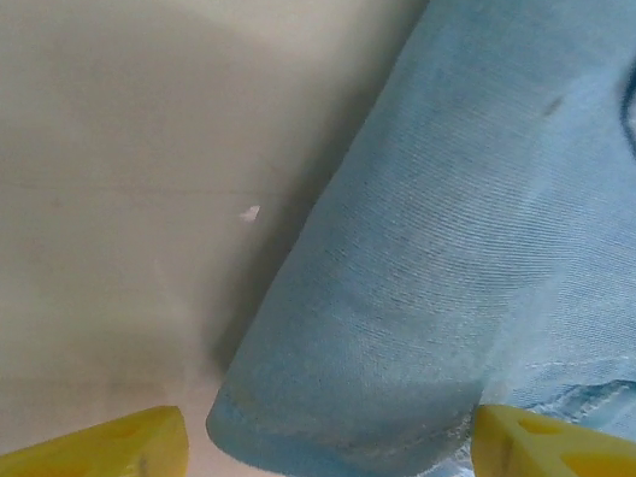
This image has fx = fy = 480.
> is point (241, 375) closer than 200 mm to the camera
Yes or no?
Yes.
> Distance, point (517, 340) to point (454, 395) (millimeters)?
18 mm.
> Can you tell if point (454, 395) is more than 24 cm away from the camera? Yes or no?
No.
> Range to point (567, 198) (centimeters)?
9 cm.
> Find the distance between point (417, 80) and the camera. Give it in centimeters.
7 cm.
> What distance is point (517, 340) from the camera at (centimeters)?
10 cm.
